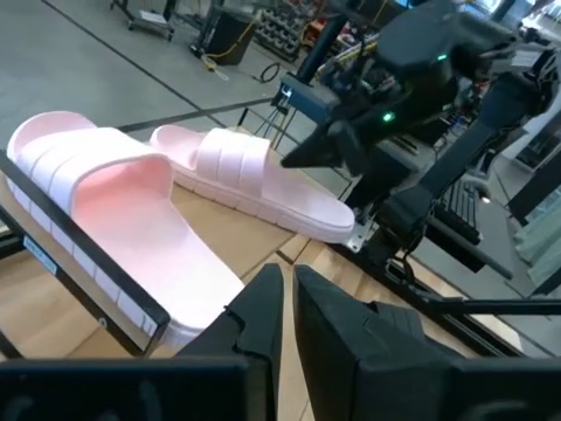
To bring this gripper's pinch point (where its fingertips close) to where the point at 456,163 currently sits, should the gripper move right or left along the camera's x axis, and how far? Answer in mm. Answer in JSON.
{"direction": "right", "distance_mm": 270}

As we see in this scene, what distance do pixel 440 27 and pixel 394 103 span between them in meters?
0.08

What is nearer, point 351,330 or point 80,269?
point 351,330

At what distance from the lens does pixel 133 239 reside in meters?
0.27

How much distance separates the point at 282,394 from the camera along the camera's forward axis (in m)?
0.44

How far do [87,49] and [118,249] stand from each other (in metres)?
3.46

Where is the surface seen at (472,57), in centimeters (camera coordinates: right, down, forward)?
(19.4, -15.4, 39.7)

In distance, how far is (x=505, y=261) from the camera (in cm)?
96.7

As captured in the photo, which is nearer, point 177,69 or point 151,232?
point 151,232

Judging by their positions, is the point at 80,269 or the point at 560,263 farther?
the point at 560,263

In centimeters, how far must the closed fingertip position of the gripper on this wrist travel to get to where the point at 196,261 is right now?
19.2

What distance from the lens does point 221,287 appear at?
10.98 inches

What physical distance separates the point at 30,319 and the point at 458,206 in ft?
3.27

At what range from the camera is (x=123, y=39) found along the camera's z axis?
3544 millimetres

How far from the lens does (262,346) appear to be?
6.0 cm

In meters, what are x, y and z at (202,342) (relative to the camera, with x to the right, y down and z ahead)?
(-0.013, 0.022, 0.061)

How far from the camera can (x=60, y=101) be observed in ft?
7.43

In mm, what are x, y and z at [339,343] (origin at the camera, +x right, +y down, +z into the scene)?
(10, 23, 65)

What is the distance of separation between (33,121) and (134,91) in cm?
287.2

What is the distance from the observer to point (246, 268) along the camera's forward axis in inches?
22.94

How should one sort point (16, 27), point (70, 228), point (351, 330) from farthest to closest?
point (16, 27) > point (70, 228) > point (351, 330)

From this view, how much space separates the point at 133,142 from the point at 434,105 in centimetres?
30.1

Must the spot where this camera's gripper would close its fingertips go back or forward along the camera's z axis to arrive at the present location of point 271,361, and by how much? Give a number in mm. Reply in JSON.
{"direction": "back", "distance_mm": 54}

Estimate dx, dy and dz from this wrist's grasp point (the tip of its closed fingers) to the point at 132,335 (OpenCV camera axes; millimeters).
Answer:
(-100, 63, 133)

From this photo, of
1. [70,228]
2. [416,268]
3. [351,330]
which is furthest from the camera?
[416,268]

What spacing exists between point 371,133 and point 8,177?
344mm

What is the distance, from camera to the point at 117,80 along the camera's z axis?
2.87 metres
